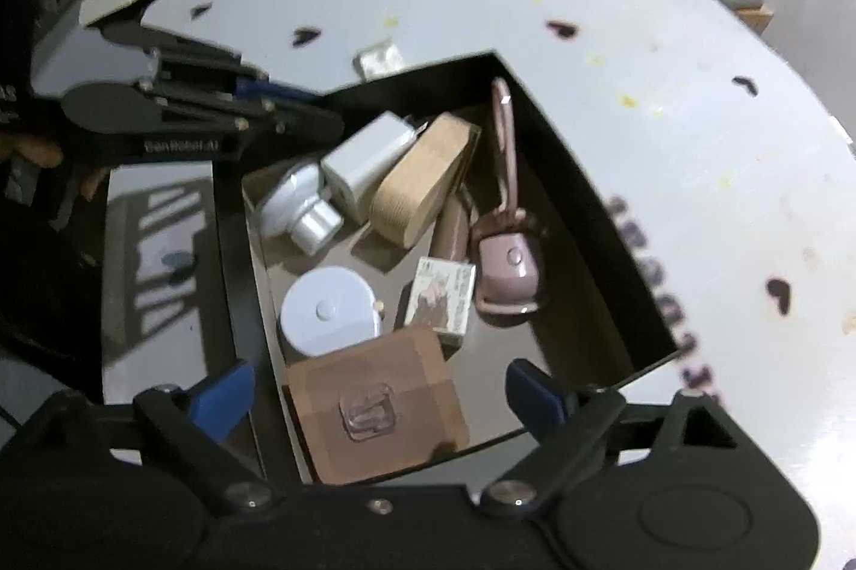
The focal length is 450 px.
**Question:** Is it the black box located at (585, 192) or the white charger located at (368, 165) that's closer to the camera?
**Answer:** The black box

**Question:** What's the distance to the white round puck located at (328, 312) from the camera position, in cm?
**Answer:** 23.4 cm

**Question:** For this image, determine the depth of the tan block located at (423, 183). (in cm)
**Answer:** 24.1 cm

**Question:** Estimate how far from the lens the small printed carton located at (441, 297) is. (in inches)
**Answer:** 9.0 in

